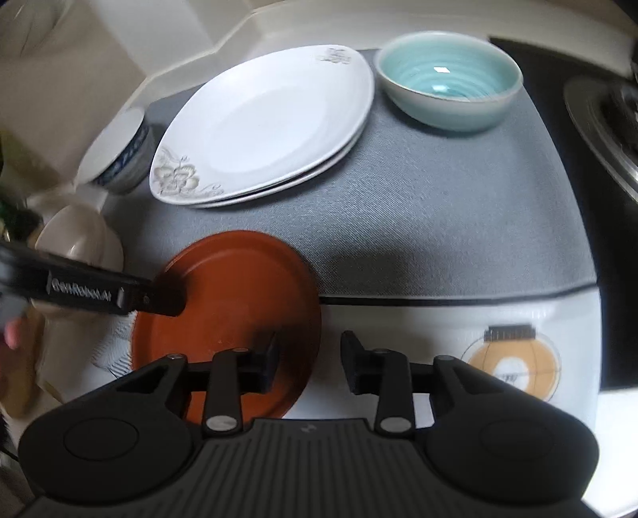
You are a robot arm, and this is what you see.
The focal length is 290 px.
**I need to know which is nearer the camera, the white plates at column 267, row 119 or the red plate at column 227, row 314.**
red plate

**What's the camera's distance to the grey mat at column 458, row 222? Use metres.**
0.170

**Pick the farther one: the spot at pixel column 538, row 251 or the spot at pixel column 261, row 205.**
spot at pixel column 261, row 205

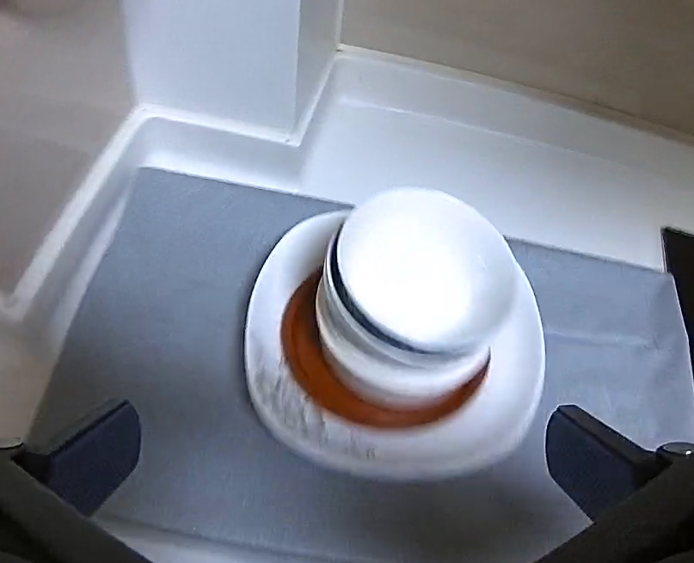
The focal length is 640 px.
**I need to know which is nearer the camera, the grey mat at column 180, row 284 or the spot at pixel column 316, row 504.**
spot at pixel column 316, row 504

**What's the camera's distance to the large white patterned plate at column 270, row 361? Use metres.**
0.434

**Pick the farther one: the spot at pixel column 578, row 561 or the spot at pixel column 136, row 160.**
spot at pixel column 136, row 160

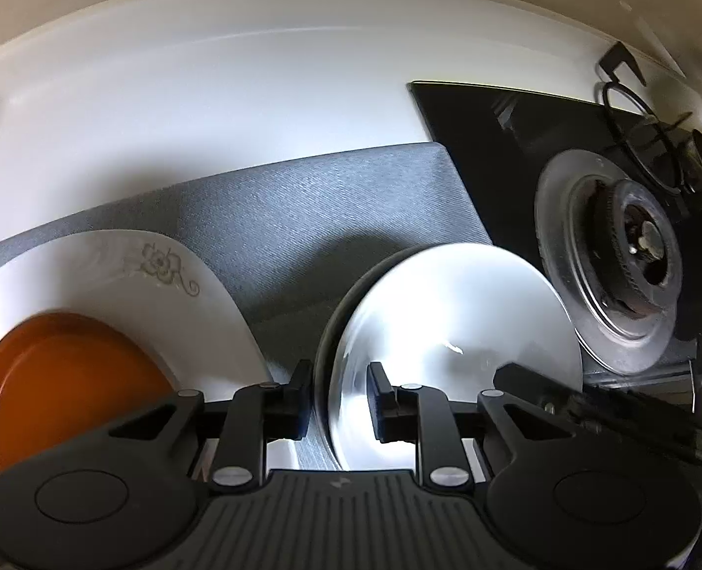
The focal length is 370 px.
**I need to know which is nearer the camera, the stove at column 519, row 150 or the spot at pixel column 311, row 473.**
spot at pixel column 311, row 473

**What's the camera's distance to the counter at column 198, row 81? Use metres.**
0.230

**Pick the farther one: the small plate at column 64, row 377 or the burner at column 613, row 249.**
burner

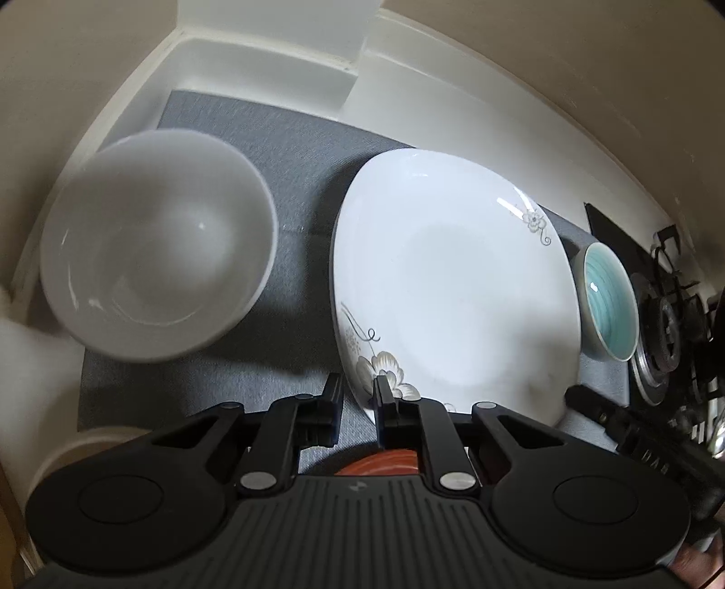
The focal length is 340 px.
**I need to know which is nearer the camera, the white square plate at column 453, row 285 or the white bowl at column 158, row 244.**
white bowl

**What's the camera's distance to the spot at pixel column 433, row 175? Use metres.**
0.240

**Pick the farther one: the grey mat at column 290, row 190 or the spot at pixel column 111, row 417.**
grey mat at column 290, row 190

